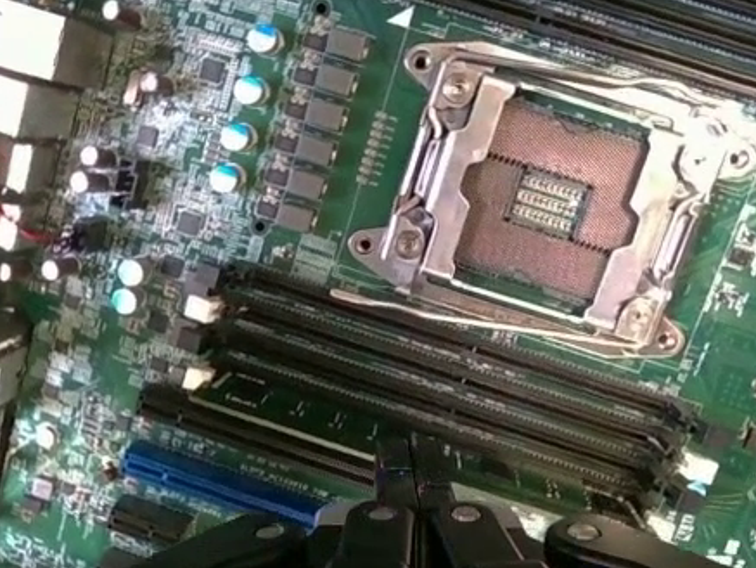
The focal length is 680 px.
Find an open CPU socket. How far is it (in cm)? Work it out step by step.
Location: (544, 200)
Edge pixels: (514, 329), (591, 75)
Size in pixels = √((591 - 514)² + (329 - 75)²) = 265 px
Physical size ≈ 7.6 cm
Depth = focal length · physical size / size in pixels = 680 · 7.6 / 265 = 19.5 cm
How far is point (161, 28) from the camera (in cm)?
20.3
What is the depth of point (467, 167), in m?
0.20
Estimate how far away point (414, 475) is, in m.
0.14
